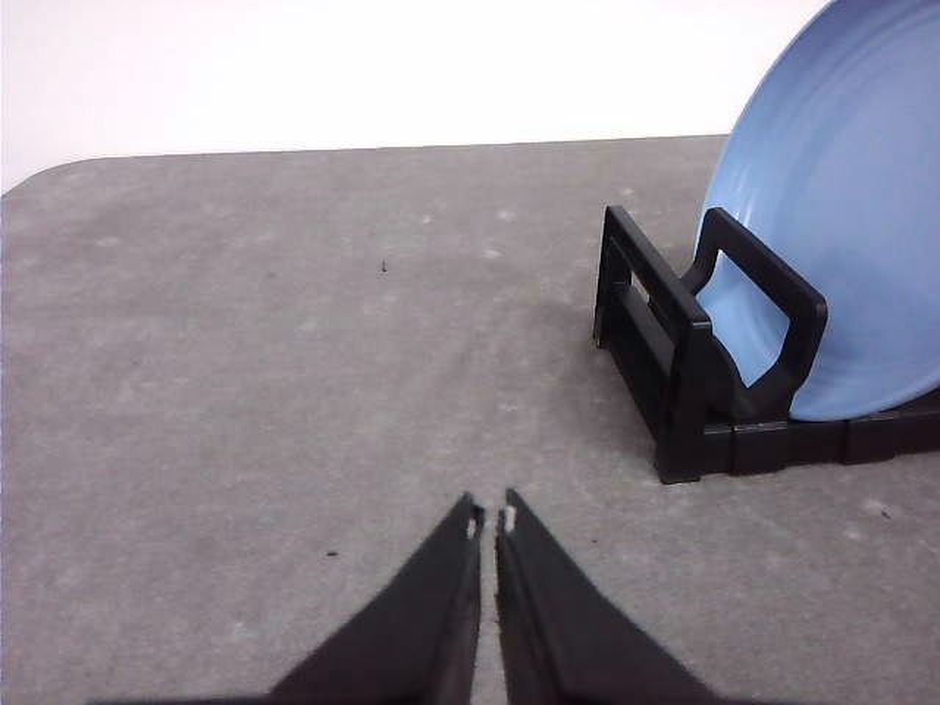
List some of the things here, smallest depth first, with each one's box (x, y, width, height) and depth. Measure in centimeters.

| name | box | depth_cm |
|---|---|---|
| black dish rack | [593, 207, 347, 276] | 26.2 |
| light blue plate | [698, 0, 242, 420] | 32.6 |

